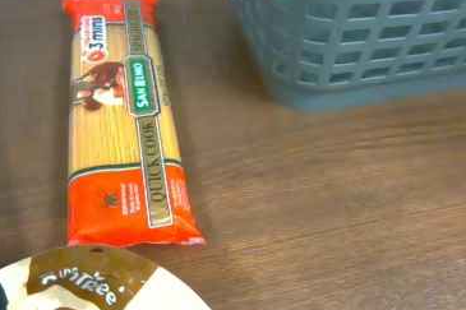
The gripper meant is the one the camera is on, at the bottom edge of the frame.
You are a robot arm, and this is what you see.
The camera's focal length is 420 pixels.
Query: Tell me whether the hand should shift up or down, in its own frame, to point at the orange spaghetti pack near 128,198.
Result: down
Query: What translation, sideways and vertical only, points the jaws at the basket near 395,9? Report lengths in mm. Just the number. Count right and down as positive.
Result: +101, -31
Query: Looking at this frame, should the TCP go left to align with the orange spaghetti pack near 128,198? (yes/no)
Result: Yes.
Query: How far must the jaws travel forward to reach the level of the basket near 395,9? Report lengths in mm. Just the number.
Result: 262
